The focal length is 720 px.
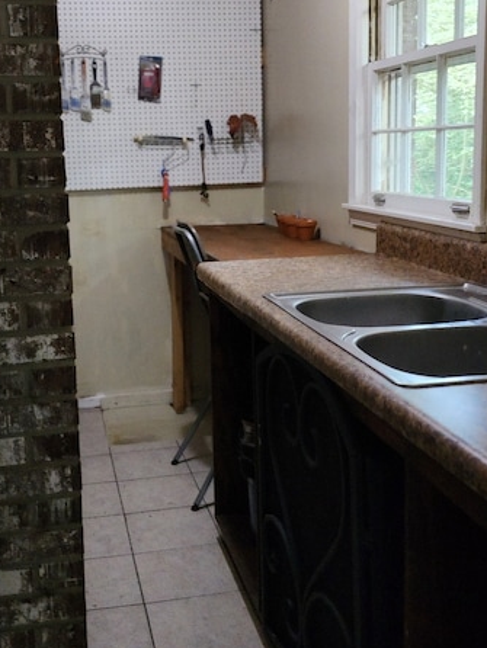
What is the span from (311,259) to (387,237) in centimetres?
28

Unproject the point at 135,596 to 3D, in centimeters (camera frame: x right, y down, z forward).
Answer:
(-34, 84, 229)

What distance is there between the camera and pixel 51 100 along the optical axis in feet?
4.41

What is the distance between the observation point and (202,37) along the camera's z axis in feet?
11.7

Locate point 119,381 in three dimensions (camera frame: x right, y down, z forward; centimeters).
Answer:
(-68, 31, 390)

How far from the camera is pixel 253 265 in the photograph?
2390mm

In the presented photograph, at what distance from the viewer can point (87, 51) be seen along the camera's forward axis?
3416 millimetres

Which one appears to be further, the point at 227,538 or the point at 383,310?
the point at 227,538

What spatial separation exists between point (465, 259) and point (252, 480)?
0.94 m

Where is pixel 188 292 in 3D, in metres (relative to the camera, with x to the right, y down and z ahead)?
(-0.30, -0.17, 3.85)

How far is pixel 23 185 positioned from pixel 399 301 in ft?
3.60

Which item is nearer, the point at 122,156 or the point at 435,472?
the point at 435,472

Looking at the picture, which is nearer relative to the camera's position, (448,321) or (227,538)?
(448,321)

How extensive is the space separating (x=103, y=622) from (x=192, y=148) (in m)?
2.38

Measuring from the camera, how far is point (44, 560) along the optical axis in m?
1.54

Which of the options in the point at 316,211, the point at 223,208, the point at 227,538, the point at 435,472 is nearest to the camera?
the point at 435,472

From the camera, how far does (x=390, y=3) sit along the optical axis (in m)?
2.63

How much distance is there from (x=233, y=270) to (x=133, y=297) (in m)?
1.60

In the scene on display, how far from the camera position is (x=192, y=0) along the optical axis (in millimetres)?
3510

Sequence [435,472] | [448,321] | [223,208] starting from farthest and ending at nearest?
[223,208], [448,321], [435,472]

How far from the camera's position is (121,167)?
11.8 feet

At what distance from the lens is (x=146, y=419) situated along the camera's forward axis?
379cm

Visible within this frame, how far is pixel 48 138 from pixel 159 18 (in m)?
2.43
